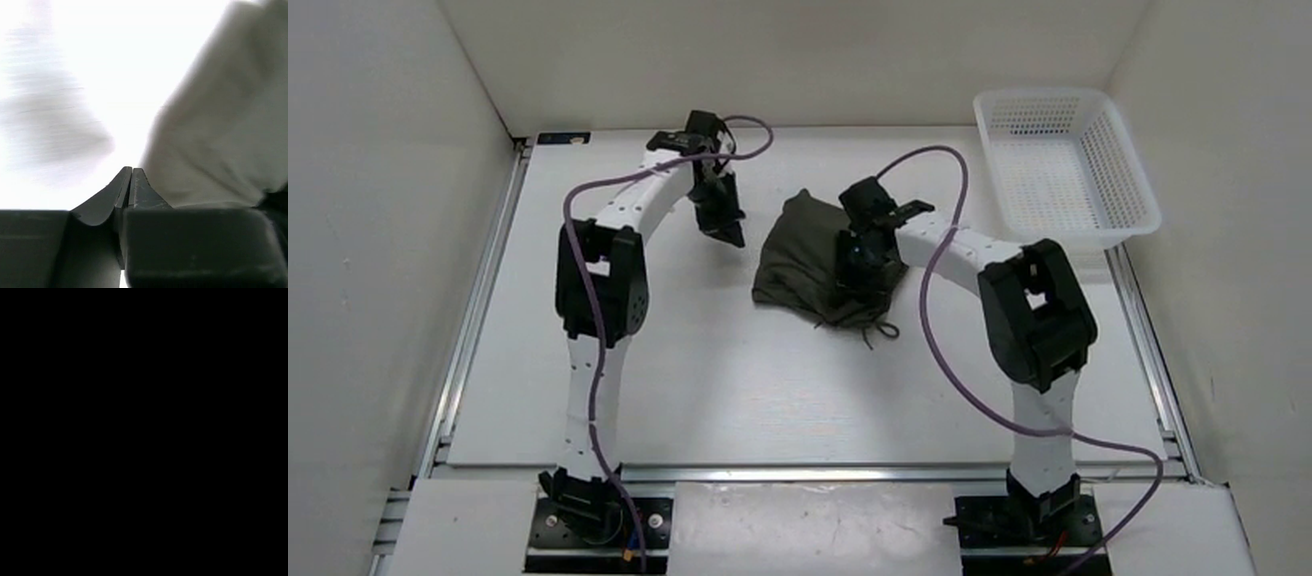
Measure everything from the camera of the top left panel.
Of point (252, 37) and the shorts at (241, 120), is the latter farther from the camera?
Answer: yep
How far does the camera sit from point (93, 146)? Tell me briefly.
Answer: 18.0 centimetres from the camera.
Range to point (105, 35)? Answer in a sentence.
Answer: It's 13.5 centimetres away.
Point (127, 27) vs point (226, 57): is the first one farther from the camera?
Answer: nope
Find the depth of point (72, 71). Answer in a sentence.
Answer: The depth is 14.1 centimetres.
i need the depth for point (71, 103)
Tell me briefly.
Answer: 15.3 centimetres or so.
